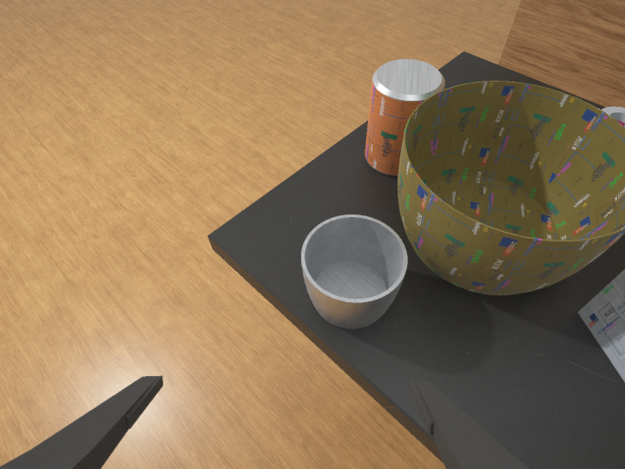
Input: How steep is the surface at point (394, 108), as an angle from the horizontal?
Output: 90 deg
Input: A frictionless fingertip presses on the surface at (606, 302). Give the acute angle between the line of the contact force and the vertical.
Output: 90 deg
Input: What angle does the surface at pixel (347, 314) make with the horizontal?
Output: 85 deg
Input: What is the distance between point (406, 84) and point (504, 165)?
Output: 15.2 cm
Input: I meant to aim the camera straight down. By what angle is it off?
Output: 37 deg
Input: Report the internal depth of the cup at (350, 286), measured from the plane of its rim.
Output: 6.0 cm
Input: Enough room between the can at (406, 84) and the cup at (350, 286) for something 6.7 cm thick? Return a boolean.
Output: true
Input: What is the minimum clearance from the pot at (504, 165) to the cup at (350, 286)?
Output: 2.0 cm
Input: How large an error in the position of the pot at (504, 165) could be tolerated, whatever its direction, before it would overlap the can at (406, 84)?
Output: 0.5 cm
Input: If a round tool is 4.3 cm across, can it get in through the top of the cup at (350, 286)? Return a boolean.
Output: true
